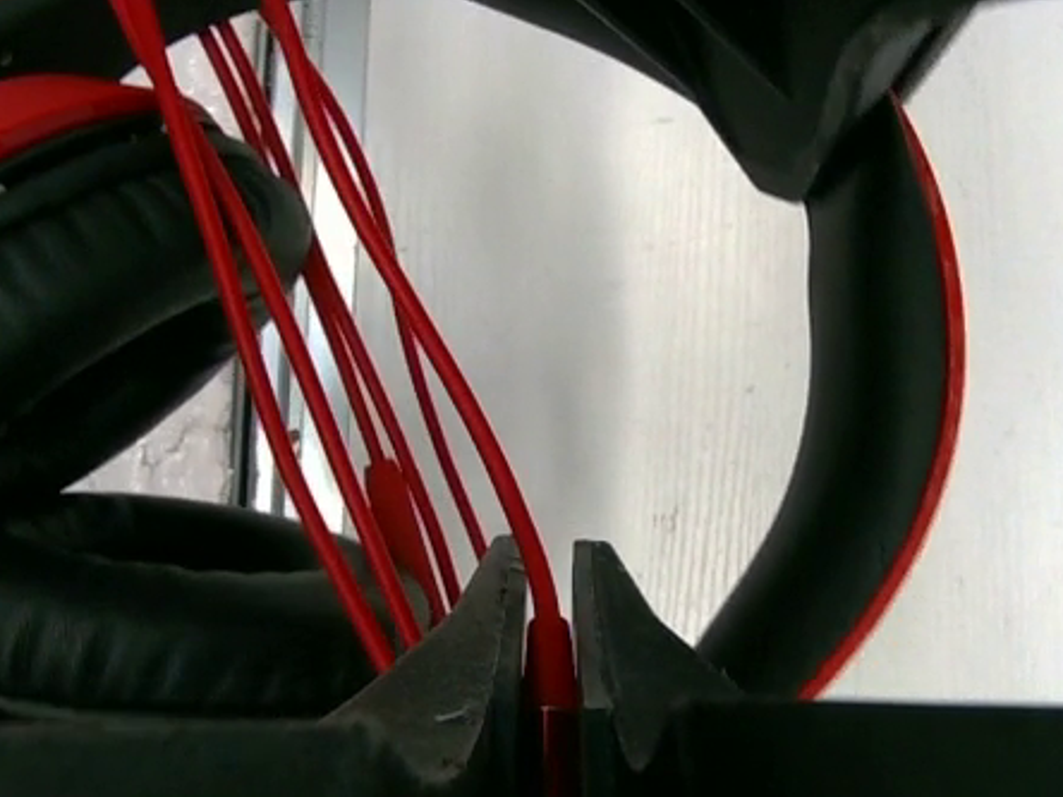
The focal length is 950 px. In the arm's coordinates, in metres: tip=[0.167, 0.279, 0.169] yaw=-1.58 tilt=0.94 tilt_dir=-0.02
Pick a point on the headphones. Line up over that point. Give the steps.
Headphones: pixel (3, 309)
Where the gripper would land: (547, 518)
Offset right in the picture: about -0.073 m
Offset up in the picture: about 0.033 m
Picture right, in the arm's axes = (cos(yaw), sin(yaw)) = (cos(-1.58), sin(-1.58)) = (-0.009, -1.000)
Picture up, in the arm's axes = (-sin(yaw), cos(yaw)) = (1.000, -0.009)
Move = offset right * picture right + offset up * picture up = -0.073 * (-0.009, -1.000) + 0.033 * (1.000, -0.009) = (0.034, 0.073) m
Target = tip + move = (0.167, 0.279) + (0.034, 0.073) = (0.201, 0.352) m
Distance to move = sqrt(0.034^2 + 0.073^2) = 0.081 m
Already lined up (within 0.02 m)? 0.081 >= 0.02, so no
